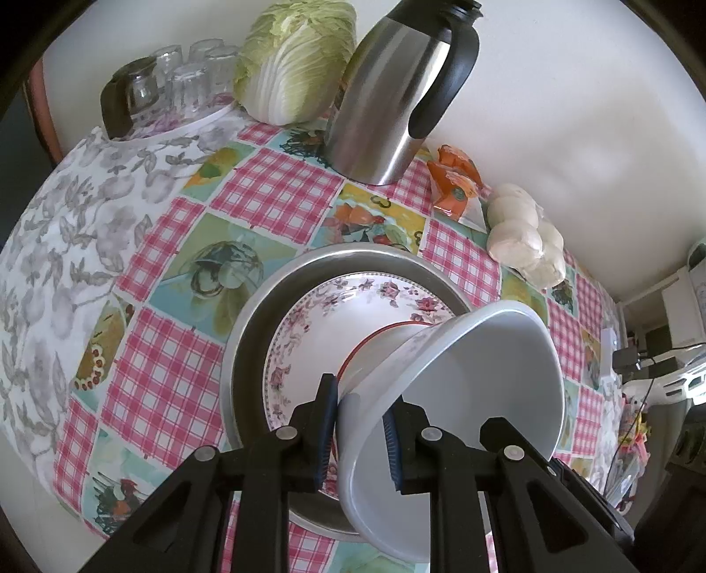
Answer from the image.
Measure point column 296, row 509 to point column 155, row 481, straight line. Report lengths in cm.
14 cm
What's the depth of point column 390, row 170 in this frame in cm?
31 cm
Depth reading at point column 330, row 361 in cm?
20 cm
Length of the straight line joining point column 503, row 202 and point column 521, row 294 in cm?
14 cm
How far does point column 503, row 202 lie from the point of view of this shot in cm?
33 cm
